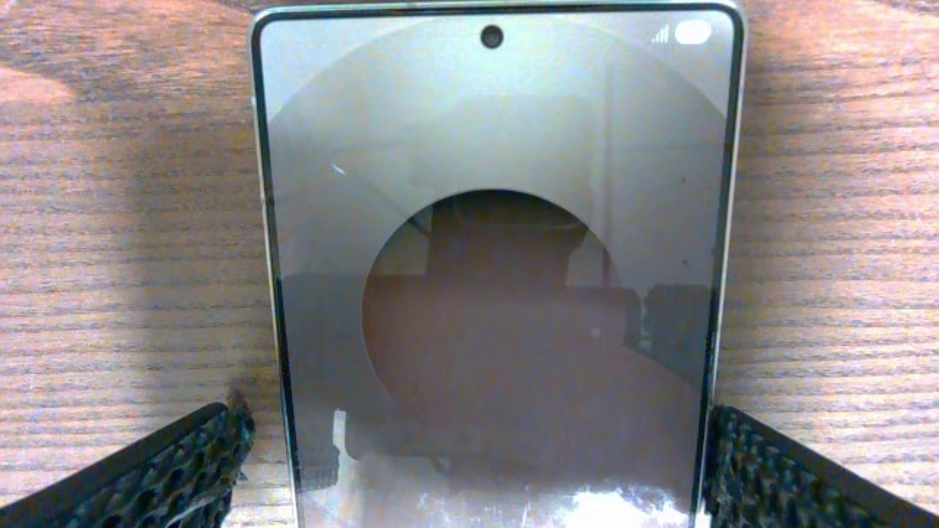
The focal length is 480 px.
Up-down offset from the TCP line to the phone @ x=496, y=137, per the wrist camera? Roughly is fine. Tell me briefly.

Looks like 0.06 metres up.

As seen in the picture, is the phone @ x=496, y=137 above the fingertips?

Yes.

